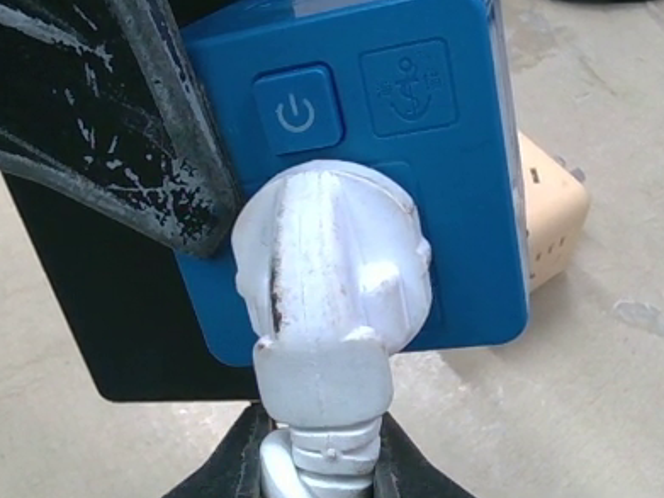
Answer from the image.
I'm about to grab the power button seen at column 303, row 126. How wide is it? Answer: It measures about 1.2 centimetres.
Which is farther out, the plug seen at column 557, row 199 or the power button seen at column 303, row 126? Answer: The plug, I'd say.
